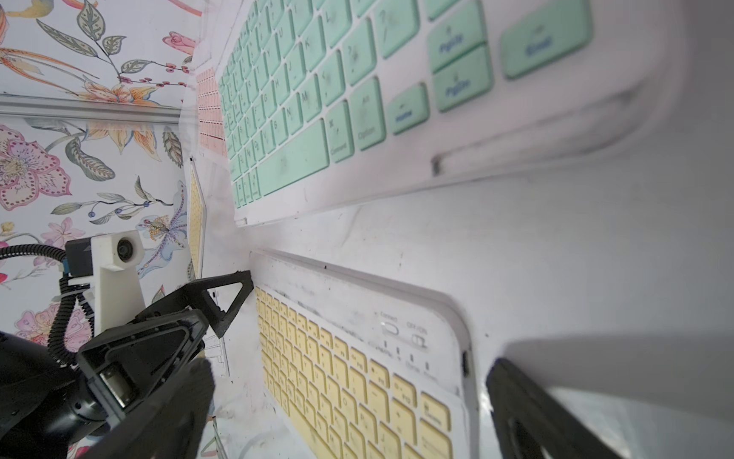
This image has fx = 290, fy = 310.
Between the point at <587, 349> and the point at <132, 317>, the one lying at greater depth is the point at <132, 317>.
Between the point at <278, 23> and the point at <279, 352>, the one lying at greater depth is the point at <279, 352>.
Between the point at <215, 431> and the point at <69, 58>, the one lying at greater depth is the point at <215, 431>.
The point at <352, 108> sits ninety-seven millimetres from the camera.
The actual distance between the point at <587, 349> and the point at <279, 352> is close to two hundred forty millimetres.
The point at <215, 431> lies at a distance from the point at <352, 108> of about eight hundred fifty-four millimetres.
